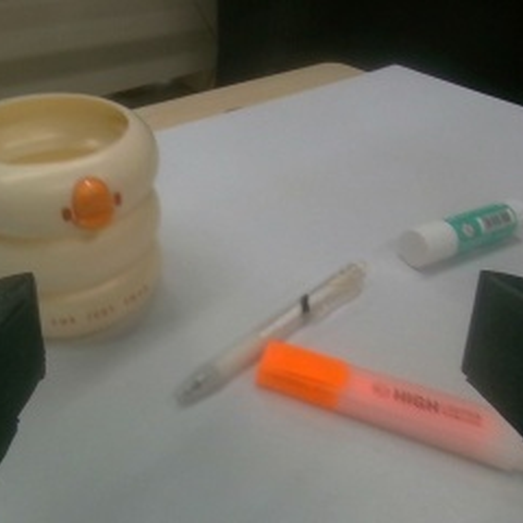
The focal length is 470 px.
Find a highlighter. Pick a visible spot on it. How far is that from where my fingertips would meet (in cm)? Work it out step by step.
Where the fingertips would meet: at (247, 293), depth ≈ 11.4 cm
Highlighter: at (456, 423), depth ≈ 20.3 cm
Forward = object depth − fingertip depth = 20.3 − 11.4 = 8.9 cm
Right of the fingertips ≈ 9.8 cm
Down from the fingertips ≈ 6.2 cm
Total distance = √(forward² + right² + down²) = √(8.9² + 9.8² + 6.2²) = 14.6 cm
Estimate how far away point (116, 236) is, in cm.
22.1
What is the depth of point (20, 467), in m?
0.198
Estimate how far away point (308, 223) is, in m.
0.340
